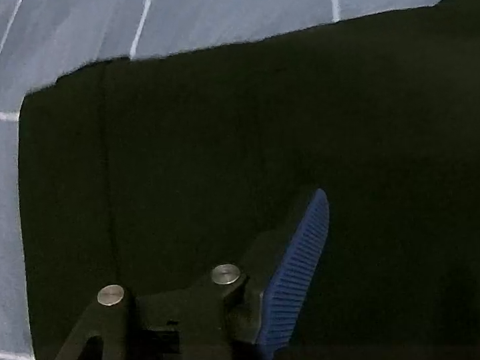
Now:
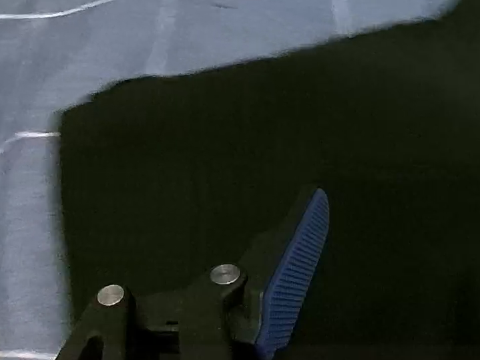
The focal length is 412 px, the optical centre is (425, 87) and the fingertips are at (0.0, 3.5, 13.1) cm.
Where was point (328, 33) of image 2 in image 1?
[324, 17]
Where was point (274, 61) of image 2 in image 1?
[264, 45]
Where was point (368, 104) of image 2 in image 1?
[362, 97]
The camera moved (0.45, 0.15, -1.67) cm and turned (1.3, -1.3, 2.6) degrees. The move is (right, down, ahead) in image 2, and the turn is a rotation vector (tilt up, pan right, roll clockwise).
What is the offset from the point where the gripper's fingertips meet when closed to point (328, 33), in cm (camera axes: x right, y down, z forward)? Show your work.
In image 1: (324, 17)
Lens distortion: small
Without the rotation = (324, 17) rotated by (-1.3, 1.3, -2.6) degrees = (331, 31)
Disparity in x = 331 − 328 = 3 px, too small to triangulate
Estimated depth ≈ 26.3 cm
Right of the camera = (x − centre x) × depth / focal length = (328 − 425) × 26.3 / 412 = -6.2 cm
Down from the camera = (y − centre y) × depth / focal length = (33 − 87) × 26.3 / 412 = -3.4 cm
Offset = (right, down, depth) − fingertips = (-6.2, -3.4, 26.3) − (0.0, 3.5, 13.1) = (-6.2, -6.9, 13.2) cm
Between the fingers? no
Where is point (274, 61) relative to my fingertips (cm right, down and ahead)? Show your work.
In image 1: (264, 45)
Lens distortion: too large to triangulate
Estimated depth ≈ 20.6 cm
Right of the camera ≈ -7.9 cm
Down from the camera ≈ -1.3 cm
Offset = (right, down, depth) − fingertips = (-7.9, -1.3, 20.6) − (0.0, 3.5, 13.1) = (-7.9, -4.8, 7.5) cm
Between the fingers? no
